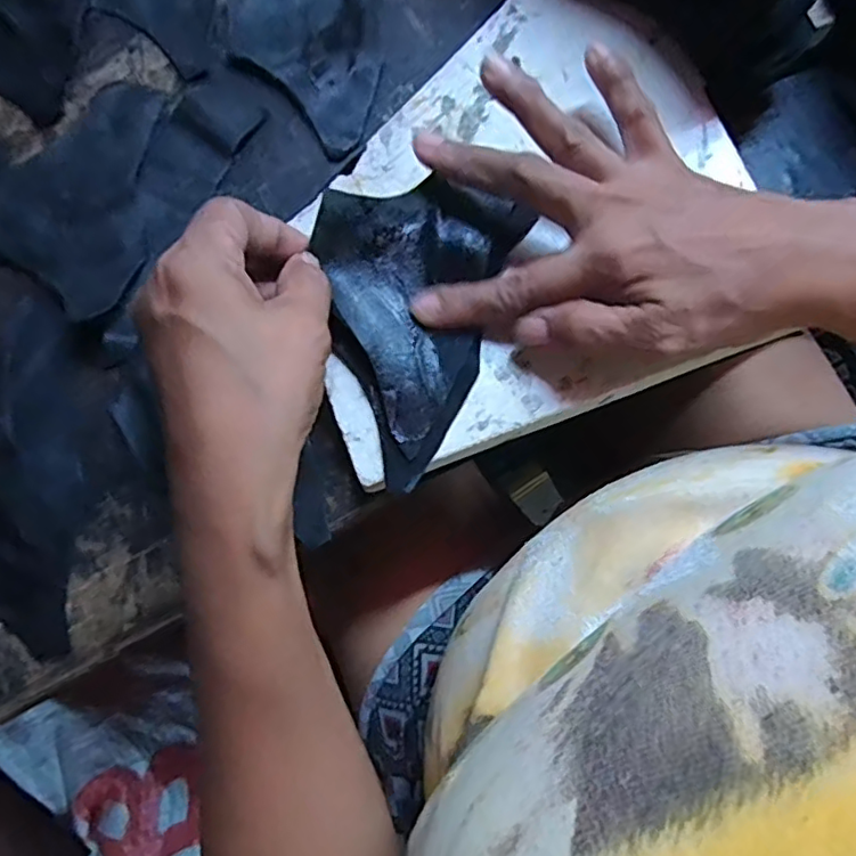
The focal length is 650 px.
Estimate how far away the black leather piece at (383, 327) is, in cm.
28.8
